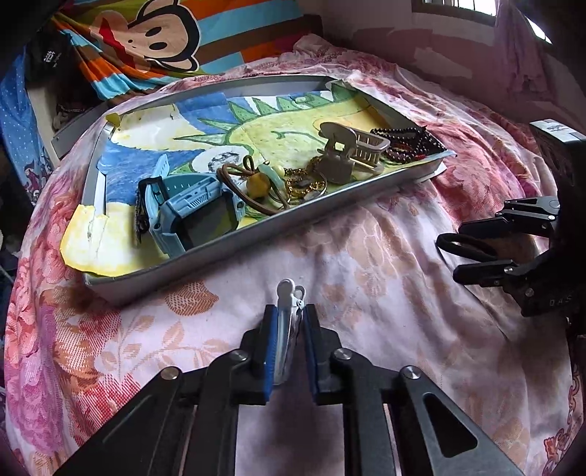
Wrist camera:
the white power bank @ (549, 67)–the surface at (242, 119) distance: Not in frame.
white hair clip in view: YES.
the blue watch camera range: 10.5 centimetres.
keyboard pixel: No keyboard in this image.
